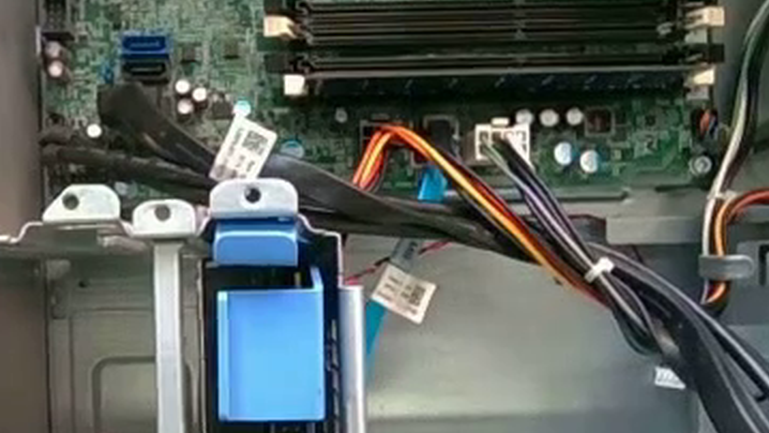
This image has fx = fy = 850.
width (the smooth blue plastic latch @ (x=270, y=329)) (millimeters)	21
distance from camera to the smooth blue plastic latch @ (x=270, y=329) (millimeters)	169
